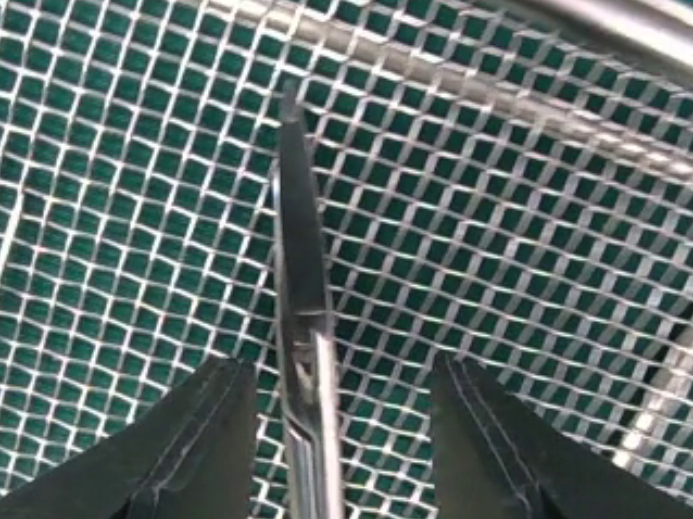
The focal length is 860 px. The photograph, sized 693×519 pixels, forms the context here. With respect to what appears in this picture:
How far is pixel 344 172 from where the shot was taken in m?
0.151

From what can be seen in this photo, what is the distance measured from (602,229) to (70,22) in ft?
0.324

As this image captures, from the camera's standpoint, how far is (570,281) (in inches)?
6.24

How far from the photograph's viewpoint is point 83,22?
0.460ft

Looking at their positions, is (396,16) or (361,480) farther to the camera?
(361,480)

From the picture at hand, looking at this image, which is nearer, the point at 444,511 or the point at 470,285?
the point at 444,511

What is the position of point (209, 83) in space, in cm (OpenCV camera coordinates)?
(-2.3, -2.9, 14.3)

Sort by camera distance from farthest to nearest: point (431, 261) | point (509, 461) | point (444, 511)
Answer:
point (431, 261) → point (444, 511) → point (509, 461)

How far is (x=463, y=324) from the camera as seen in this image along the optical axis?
162 millimetres

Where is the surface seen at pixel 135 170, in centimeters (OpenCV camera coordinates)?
(-3.7, -1.6, 14.9)

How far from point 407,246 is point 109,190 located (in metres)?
0.054

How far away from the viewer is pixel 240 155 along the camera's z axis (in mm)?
150

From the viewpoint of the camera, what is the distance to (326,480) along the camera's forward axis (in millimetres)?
166

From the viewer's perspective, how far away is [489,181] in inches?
5.95

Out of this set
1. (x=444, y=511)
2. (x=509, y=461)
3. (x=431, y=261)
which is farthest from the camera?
(x=431, y=261)

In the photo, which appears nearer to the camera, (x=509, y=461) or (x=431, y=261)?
(x=509, y=461)

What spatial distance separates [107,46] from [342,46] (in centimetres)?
3.9

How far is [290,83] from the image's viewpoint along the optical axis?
0.467 feet

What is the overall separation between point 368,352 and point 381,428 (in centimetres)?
1.8

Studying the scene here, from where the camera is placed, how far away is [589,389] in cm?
16.9

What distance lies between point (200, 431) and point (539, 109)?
0.080 meters

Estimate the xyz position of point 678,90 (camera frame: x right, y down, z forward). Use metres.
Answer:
(0.056, -0.028, 0.143)

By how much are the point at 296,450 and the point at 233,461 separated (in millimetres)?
41
